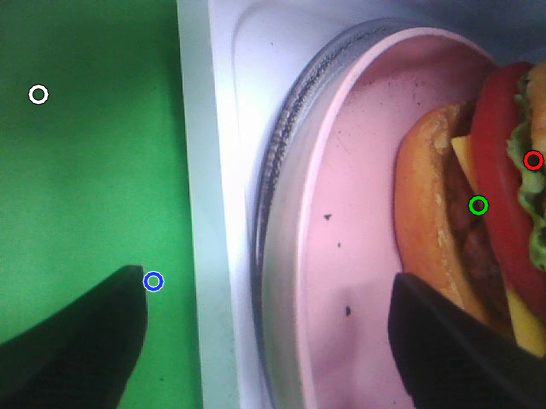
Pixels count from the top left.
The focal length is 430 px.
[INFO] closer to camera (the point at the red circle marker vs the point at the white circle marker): point at the red circle marker
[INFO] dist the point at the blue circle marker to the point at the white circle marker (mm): 79
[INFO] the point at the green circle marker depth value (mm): 144
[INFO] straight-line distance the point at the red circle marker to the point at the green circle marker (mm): 25
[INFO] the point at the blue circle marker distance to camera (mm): 162
